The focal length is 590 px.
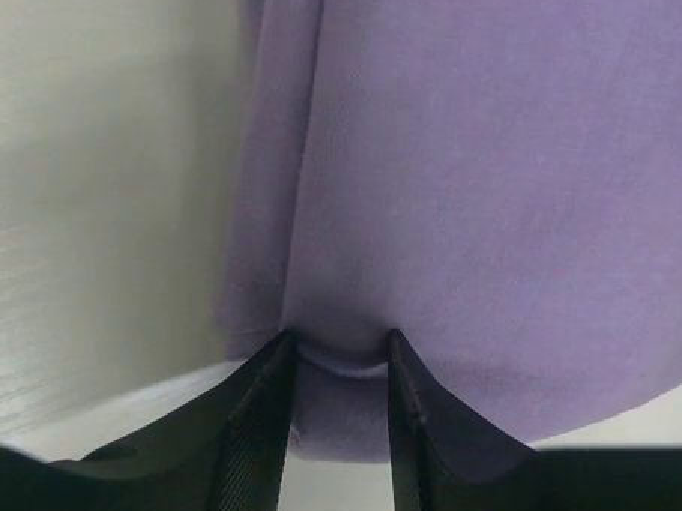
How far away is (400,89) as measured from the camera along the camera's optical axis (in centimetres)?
12.7

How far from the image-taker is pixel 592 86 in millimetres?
141

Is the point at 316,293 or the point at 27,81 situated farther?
the point at 316,293

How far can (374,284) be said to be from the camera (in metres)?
0.144

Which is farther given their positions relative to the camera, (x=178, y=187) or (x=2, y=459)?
(x=178, y=187)

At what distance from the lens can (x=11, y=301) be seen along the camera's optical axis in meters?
0.123

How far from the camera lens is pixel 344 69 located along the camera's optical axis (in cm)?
12.5

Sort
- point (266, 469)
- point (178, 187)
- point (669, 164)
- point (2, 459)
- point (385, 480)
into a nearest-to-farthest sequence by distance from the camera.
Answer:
point (2, 459) → point (266, 469) → point (178, 187) → point (669, 164) → point (385, 480)

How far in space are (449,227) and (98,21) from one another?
8.7 centimetres

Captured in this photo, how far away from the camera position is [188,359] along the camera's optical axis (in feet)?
0.476

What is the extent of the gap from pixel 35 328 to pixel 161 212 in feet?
0.120

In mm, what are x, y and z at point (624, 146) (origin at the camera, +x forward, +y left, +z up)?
(151, -74, 28)

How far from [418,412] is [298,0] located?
0.279ft

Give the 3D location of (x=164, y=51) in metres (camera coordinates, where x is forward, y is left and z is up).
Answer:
(0.119, 0.035, 0.040)

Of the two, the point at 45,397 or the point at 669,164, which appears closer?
the point at 45,397

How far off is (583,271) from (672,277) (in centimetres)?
3.8

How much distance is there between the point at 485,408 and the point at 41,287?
0.124m

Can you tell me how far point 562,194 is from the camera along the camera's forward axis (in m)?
0.153

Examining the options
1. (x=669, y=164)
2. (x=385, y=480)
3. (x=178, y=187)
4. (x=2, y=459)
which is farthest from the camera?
(x=385, y=480)

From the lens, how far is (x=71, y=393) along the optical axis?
13.6cm

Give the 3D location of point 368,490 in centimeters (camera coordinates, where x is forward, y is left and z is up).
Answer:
(18.8, -0.9, -7.6)

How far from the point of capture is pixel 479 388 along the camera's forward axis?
0.562 feet
